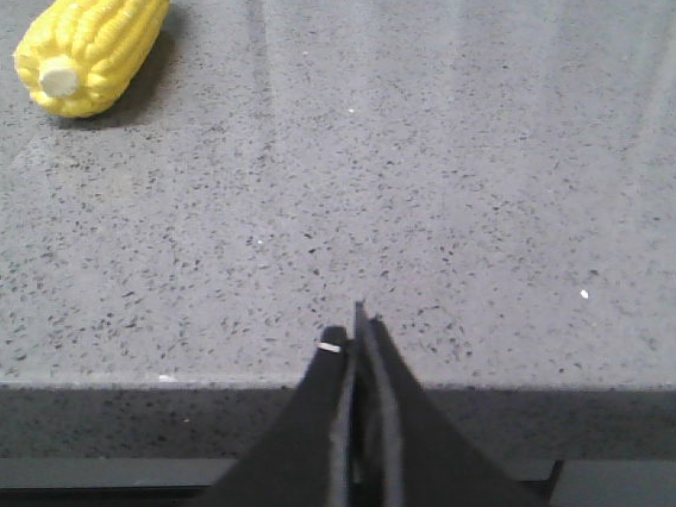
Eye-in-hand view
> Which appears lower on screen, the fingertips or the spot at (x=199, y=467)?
the spot at (x=199, y=467)
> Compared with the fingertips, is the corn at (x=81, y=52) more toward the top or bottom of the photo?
top
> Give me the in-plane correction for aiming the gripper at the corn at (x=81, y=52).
left by 12.1 cm, then up by 4.4 cm
